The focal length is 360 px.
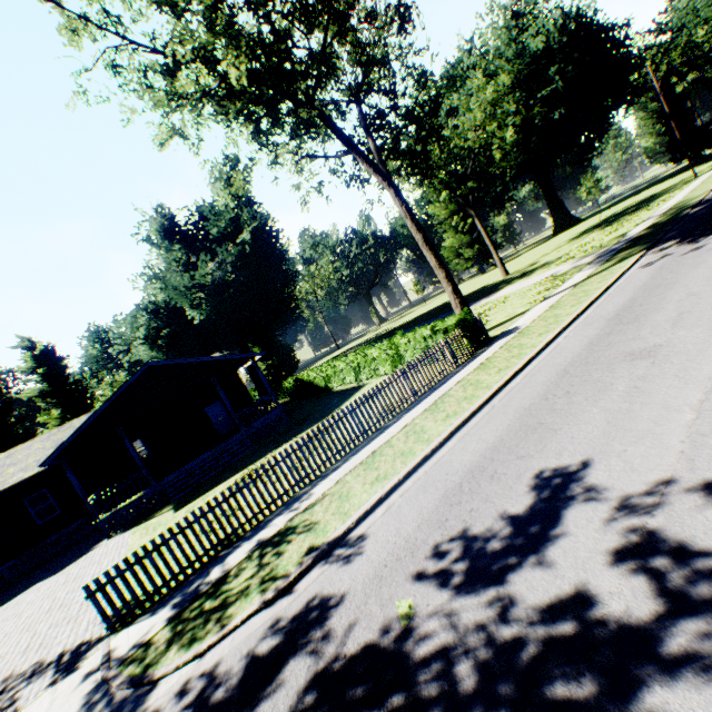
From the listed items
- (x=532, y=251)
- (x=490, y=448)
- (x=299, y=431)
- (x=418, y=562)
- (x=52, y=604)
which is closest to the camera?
(x=418, y=562)

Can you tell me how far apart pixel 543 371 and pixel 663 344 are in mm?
2533

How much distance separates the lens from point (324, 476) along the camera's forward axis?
32.6ft

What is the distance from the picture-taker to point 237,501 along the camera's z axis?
9211mm

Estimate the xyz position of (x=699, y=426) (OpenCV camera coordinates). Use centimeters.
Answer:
(465, 96, 483)

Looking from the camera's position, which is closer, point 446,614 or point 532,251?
point 446,614

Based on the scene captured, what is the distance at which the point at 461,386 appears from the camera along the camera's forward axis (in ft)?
36.9

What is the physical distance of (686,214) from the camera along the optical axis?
20.0m

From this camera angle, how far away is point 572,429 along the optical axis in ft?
20.5

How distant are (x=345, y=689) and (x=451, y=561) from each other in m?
1.89

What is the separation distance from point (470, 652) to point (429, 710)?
2.04 ft

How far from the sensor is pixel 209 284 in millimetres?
32156

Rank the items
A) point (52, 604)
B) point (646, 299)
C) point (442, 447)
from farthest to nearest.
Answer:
1. point (52, 604)
2. point (646, 299)
3. point (442, 447)

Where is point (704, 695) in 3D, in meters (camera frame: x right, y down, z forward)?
(2.43, 2.37, 2.48)

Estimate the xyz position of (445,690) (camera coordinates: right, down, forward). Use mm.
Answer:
(845, 3155, 3359)

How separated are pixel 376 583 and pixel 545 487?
2833 millimetres

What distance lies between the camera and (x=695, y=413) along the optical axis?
5.09 meters

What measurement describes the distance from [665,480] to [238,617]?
651 cm

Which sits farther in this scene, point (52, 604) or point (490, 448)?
point (52, 604)

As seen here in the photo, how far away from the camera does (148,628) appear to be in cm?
702

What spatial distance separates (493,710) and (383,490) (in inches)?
176

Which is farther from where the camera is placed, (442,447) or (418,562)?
(442,447)

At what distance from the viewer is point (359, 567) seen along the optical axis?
18.6ft
